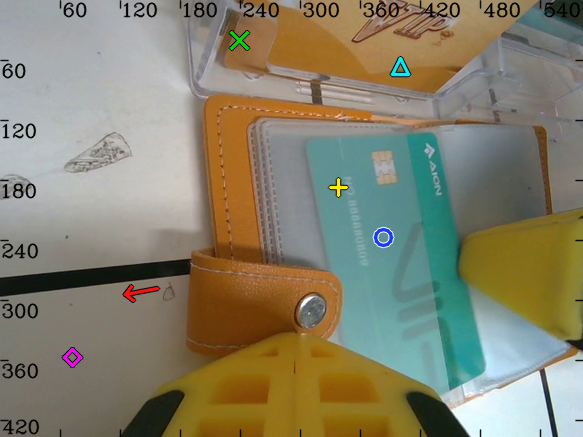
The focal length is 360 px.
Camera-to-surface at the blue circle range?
111 mm.
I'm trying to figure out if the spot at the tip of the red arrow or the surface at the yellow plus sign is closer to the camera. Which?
The spot at the tip of the red arrow.
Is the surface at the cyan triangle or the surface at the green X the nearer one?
The surface at the green X.
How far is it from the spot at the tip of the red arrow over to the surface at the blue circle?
74 mm.
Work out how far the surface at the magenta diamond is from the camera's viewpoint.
78 mm.
